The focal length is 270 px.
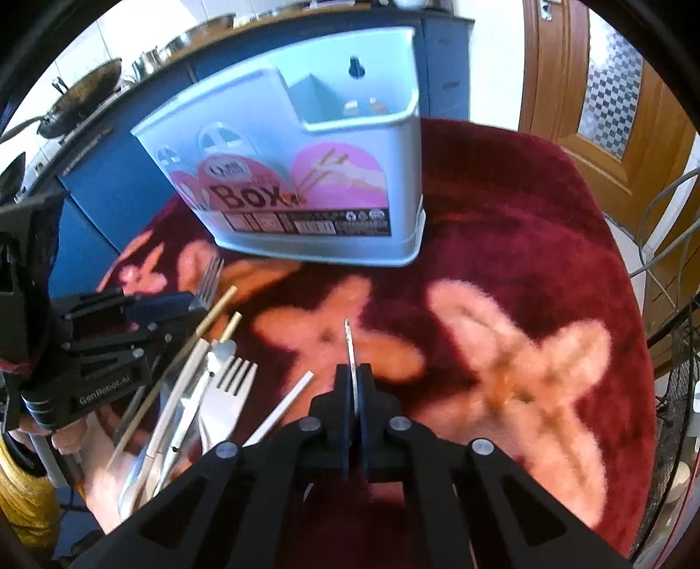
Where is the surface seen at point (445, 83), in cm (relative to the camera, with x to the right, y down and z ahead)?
(42.6, -99.7, 85.4)

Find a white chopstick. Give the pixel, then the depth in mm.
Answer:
(285, 407), 130 mm

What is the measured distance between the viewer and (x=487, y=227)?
184mm

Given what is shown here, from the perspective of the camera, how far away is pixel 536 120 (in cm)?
83.7

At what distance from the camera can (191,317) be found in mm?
163

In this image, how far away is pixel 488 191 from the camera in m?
0.208

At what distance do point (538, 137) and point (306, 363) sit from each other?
1.388 feet

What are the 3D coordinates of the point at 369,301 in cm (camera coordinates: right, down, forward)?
(1.1, -0.1, 16.3)

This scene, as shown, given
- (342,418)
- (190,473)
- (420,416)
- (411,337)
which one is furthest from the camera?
(411,337)

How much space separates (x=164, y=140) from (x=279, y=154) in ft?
0.309

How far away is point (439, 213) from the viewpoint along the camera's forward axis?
7.87 inches

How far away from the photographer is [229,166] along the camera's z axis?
0.433 ft

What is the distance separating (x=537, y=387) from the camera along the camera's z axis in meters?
0.115

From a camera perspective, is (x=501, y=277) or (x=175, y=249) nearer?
(x=501, y=277)

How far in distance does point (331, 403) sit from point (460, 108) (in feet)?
4.974

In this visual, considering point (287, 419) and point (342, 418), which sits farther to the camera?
point (287, 419)

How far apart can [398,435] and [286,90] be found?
5.41 inches

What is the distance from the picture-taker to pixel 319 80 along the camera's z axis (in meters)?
0.126
